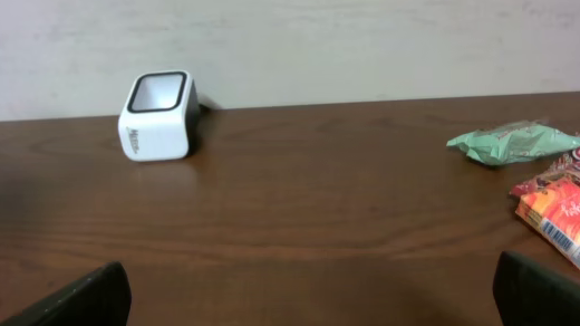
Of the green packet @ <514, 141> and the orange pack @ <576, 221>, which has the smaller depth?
The orange pack.
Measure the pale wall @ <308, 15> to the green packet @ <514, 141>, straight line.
332 mm.
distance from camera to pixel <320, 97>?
608 mm.
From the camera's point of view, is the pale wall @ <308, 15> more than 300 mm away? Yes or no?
Yes.
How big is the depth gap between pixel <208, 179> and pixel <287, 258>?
121 mm.
